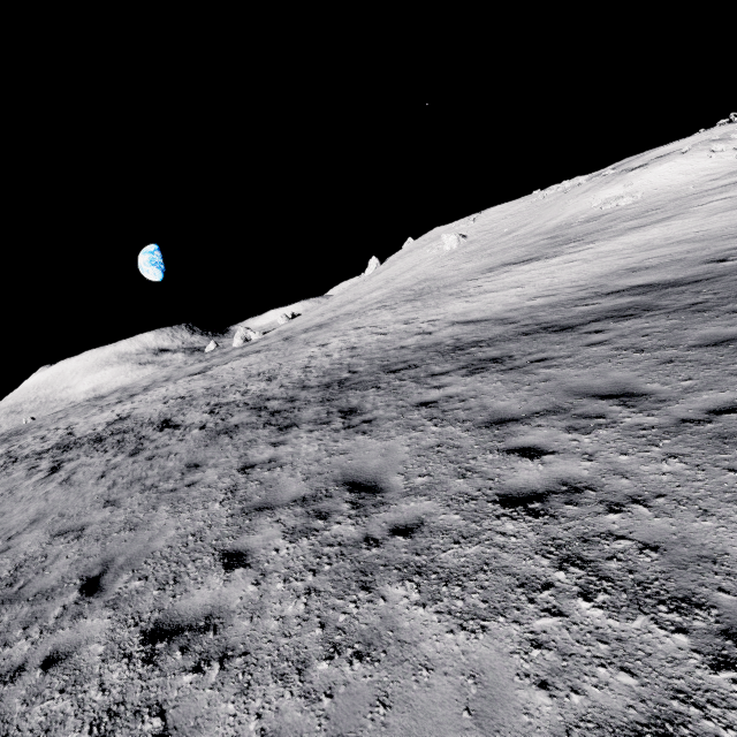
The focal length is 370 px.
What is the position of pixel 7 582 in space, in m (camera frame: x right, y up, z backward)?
(-6.22, -3.68, -6.35)

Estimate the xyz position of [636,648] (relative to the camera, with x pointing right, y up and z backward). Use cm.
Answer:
(172, -180, -237)

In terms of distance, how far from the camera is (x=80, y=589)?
5340 mm

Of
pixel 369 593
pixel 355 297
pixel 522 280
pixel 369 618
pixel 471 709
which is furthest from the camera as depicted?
pixel 355 297

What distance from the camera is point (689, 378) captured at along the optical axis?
5.46m

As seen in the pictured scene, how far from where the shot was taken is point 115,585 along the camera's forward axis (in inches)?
201

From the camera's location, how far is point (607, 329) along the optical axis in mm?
8984

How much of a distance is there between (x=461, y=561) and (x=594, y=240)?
2708 cm

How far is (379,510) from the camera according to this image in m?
4.78

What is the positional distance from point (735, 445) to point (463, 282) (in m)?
25.5

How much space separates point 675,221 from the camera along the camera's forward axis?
20.8 metres

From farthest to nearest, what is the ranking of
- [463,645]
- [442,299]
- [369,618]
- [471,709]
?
[442,299] → [369,618] → [463,645] → [471,709]

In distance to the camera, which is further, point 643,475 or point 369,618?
point 643,475

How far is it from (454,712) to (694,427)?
4.09m

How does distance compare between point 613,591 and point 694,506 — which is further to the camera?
point 694,506

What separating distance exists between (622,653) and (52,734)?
181 inches

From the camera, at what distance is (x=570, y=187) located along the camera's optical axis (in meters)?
47.7

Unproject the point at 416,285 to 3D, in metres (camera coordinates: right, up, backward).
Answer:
(5.06, 8.84, -39.03)

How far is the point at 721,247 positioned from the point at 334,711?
60.7 feet

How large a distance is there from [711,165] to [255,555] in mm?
40628

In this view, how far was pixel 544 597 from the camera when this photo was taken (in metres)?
2.91

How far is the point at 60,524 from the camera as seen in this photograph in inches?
328

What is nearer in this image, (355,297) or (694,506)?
(694,506)
